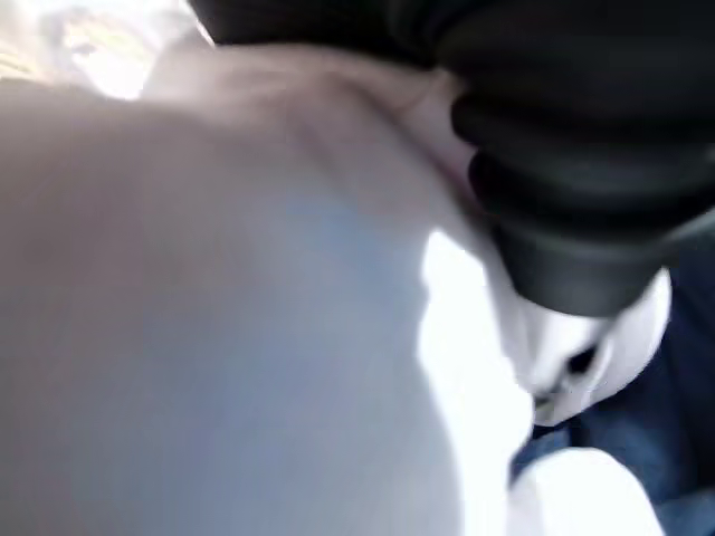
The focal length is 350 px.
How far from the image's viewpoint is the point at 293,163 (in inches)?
3.24

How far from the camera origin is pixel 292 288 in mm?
73

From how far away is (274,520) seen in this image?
0.06 metres

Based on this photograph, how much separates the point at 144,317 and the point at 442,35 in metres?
0.08

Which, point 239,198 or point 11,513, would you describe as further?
point 239,198

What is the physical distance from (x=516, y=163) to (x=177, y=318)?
73 millimetres

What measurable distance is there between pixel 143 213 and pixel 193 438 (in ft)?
0.15

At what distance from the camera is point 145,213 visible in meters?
0.07

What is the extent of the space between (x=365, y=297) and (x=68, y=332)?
2.14 inches

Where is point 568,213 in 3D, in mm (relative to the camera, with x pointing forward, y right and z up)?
(72, 41, 15)

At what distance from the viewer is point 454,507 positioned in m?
0.07

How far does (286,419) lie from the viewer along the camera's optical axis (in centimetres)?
6.6

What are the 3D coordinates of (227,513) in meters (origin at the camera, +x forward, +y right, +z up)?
(0.059, -0.023, -0.038)

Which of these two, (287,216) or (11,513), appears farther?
(287,216)

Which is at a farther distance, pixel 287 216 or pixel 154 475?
pixel 287 216

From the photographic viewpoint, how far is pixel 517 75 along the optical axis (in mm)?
61

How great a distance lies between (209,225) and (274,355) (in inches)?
1.21

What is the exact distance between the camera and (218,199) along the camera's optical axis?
7.5cm

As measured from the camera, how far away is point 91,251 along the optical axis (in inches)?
2.60

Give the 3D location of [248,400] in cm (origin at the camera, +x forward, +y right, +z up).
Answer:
(6.5, -2.2, -2.1)

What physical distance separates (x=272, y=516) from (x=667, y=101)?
0.09 meters
